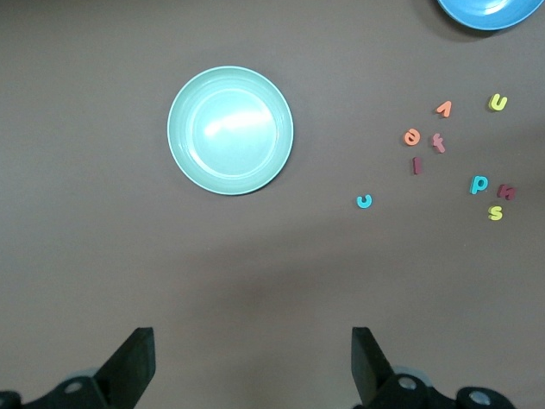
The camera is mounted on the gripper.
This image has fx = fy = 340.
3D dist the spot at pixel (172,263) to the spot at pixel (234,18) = 0.413 metres.
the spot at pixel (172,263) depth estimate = 0.573 metres.
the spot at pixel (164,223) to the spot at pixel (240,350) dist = 0.263 metres.
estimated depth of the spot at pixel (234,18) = 0.529 metres.
